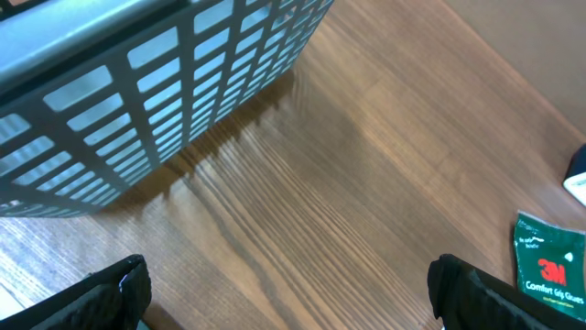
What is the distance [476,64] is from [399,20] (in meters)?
0.173

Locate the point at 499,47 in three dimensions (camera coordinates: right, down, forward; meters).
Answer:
(0.410, -0.237, 0.588)

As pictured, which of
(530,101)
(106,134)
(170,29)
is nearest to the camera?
(170,29)

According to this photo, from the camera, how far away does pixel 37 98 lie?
110 mm

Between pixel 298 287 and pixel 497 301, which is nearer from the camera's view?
pixel 497 301

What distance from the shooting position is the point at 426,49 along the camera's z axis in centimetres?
53.8

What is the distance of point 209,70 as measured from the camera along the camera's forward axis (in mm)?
205

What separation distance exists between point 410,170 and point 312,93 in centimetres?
18.6

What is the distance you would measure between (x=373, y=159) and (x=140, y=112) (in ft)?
1.068

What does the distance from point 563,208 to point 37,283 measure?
2.455ft

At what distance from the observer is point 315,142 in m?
0.413

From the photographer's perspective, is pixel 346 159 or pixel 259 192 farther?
pixel 346 159

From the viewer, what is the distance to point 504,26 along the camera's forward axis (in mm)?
558

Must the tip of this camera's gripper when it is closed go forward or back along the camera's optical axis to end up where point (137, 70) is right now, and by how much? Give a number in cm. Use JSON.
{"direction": "forward", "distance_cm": 4.7}

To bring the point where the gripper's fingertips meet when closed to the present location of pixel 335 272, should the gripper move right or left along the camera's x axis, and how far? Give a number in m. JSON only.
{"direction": "right", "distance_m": 0.052}

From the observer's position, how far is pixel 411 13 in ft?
1.831

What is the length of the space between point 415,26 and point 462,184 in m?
0.304

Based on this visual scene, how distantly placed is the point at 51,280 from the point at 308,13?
0.349 metres

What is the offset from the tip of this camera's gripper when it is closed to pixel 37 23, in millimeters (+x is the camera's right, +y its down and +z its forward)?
(-84, -81, 2)

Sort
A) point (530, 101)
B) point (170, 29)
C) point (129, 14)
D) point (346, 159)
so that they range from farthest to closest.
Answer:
point (530, 101) → point (346, 159) → point (170, 29) → point (129, 14)

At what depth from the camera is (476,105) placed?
0.528m

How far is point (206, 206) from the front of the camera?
1.139 ft

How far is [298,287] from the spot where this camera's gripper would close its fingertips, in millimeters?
275

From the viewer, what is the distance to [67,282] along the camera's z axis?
0.947 ft

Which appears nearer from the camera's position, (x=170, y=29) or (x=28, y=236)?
(x=170, y=29)

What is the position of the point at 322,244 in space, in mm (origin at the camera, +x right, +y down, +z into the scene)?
(36, 98, 372)

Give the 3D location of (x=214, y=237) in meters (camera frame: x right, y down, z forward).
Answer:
(-0.091, 0.082, 0.339)
